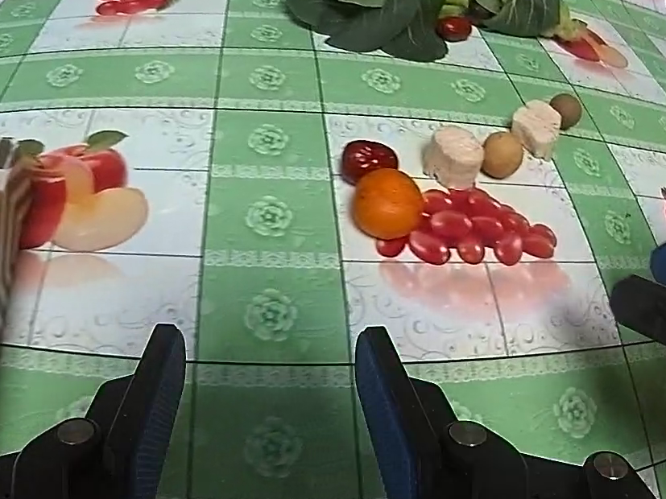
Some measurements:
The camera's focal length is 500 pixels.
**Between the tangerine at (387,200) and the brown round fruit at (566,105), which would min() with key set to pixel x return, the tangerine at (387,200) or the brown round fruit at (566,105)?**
the tangerine

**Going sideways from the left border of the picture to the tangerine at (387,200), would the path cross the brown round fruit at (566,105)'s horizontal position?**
no

